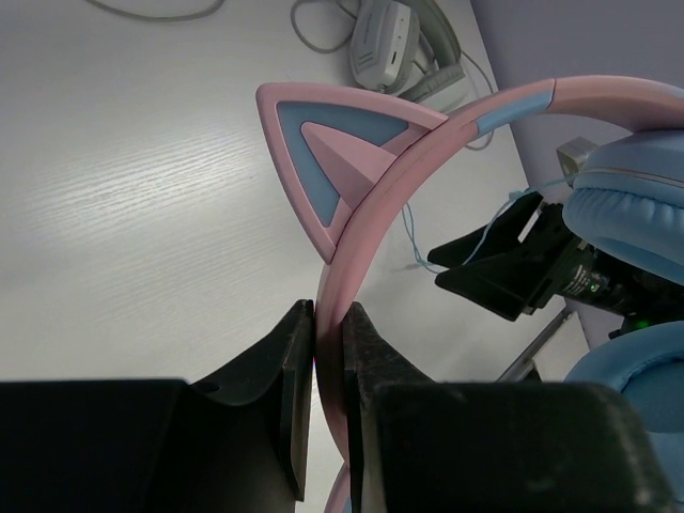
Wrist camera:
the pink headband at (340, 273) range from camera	12.2 cm
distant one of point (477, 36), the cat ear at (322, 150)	point (477, 36)
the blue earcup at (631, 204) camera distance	12.6 cm
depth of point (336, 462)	48.5 cm
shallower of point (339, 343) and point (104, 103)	point (339, 343)
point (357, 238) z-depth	12.0 cm
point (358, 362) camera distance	8.9 cm
